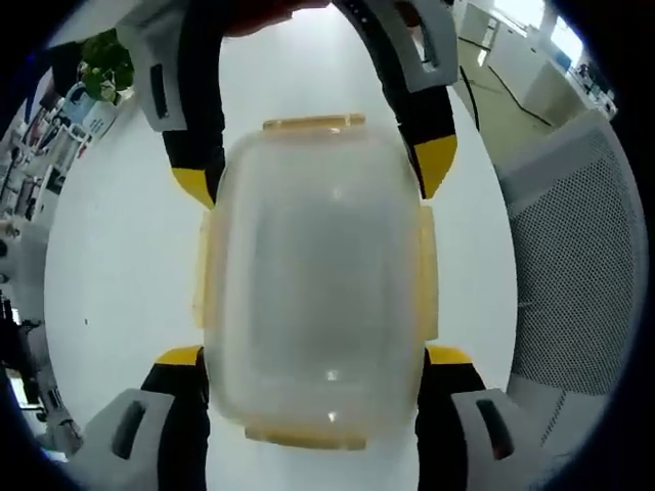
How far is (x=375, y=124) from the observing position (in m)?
0.197

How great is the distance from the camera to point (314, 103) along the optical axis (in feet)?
0.701

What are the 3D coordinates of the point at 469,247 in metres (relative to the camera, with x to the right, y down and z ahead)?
(0.126, -0.001, 0.157)

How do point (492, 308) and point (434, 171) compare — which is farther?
point (492, 308)

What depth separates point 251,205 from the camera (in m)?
0.141

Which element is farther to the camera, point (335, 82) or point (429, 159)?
point (335, 82)

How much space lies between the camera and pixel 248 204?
14.1 cm

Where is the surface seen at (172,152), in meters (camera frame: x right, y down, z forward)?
(-0.074, -0.047, 0.080)

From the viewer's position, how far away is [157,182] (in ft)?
0.720

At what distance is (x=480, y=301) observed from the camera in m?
0.145

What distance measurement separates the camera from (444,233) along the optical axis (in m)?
0.162

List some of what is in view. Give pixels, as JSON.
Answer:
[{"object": "clear plastic food container", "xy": [317, 276]}, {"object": "green plant", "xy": [105, 63]}, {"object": "plain white table", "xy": [102, 266]}]

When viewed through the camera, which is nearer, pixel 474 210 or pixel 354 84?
pixel 474 210

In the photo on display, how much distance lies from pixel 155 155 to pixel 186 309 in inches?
9.73

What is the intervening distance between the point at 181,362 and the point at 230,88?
36.1 cm

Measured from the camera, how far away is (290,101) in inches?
8.63

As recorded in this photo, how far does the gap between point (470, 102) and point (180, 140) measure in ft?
5.747

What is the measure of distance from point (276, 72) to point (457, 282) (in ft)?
1.182
